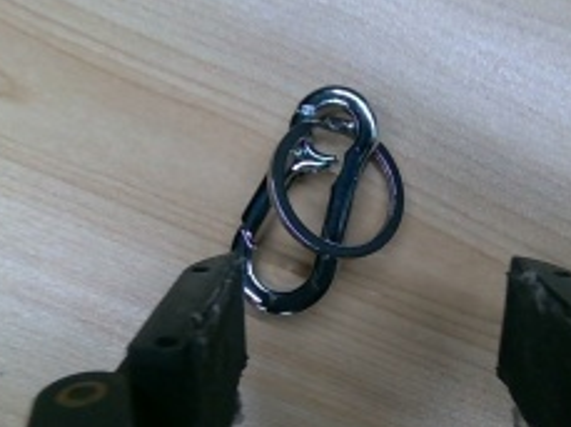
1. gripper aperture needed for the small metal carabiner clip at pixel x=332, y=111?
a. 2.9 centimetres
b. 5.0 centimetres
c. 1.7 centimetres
a. 2.9 centimetres
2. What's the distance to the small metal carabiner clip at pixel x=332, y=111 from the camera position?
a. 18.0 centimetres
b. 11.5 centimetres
b. 11.5 centimetres
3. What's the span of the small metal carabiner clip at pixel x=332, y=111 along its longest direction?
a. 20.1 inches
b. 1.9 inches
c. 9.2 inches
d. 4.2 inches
b. 1.9 inches
